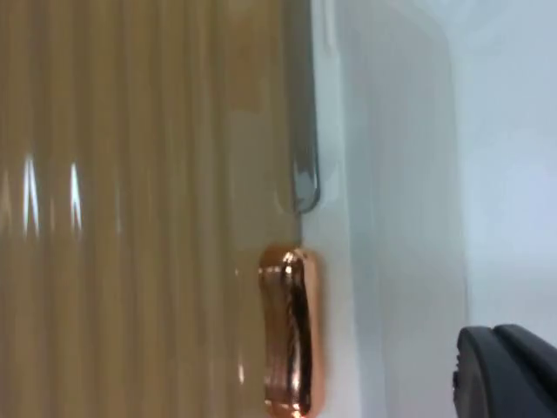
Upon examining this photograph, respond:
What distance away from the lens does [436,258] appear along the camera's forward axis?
24.6 centimetres

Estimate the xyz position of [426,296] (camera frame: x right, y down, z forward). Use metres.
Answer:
(0.064, 0.035, 0.239)

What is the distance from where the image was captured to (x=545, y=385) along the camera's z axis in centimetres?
11.7

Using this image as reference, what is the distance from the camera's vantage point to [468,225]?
0.820ft

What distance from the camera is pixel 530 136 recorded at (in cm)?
23.3

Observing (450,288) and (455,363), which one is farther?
(450,288)

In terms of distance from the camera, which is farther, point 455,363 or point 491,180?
point 491,180

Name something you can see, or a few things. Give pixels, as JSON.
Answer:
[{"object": "copper-coloured handle", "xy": [287, 331]}]

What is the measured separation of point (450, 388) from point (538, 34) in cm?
18.0

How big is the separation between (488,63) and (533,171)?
0.054 metres

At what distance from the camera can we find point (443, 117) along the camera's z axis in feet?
0.832

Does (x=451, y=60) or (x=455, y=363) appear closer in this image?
(x=455, y=363)

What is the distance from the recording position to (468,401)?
11.0cm

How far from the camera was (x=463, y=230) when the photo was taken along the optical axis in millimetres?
251

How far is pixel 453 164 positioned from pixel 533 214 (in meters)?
0.042

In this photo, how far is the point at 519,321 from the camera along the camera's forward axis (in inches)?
9.24

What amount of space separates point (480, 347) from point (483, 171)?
13.5 centimetres

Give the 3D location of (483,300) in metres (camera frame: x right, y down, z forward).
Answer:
(0.092, 0.037, 0.245)
